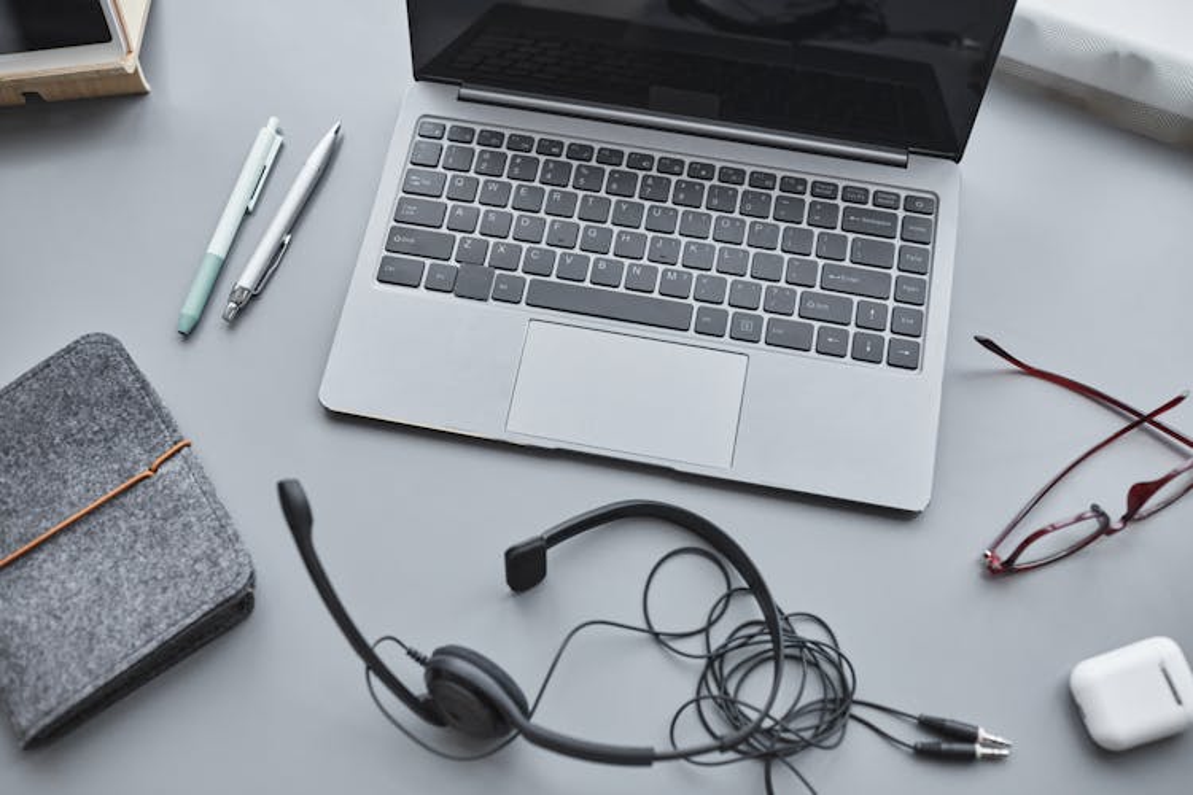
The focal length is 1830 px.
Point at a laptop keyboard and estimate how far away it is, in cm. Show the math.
Pixel: (664, 242)
Endpoints: (396, 204), (926, 285)
Size in pixels = sqrt((926 - 396)**2 + (285 - 204)**2) = 536 px
Physical size ~ 30.1 cm
Depth = focal length * physical size / size in pixels = 1830 * 30.1 / 536 = 102.8 cm
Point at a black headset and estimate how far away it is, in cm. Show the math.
Pixel: (487, 686)
Endpoints: (339, 624), (783, 657)
Size in pixels = sqrt((783 - 339)**2 + (657 - 624)**2) = 445 px
Physical size ~ 21.7 cm
Depth = focal length * physical size / size in pixels = 1830 * 21.7 / 445 = 89.2 cm
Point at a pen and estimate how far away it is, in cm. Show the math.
Pixel: (231, 221)
Endpoints: (180, 333), (275, 116)
Size in pixels = sqrt((275 - 180)**2 + (333 - 116)**2) = 237 px
Physical size ~ 13.6 cm
Depth = focal length * physical size / size in pixels = 1830 * 13.6 / 237 = 105.0 cm
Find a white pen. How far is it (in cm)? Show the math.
Pixel: (280, 228)
Endpoints: (229, 321), (339, 123)
Size in pixels = sqrt((339 - 229)**2 + (321 - 123)**2) = 227 px
Physical size ~ 12.9 cm
Depth = focal length * physical size / size in pixels = 1830 * 12.9 / 227 = 104.0 cm
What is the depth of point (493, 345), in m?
1.008
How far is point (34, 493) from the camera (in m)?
0.959
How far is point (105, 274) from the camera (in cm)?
104.7
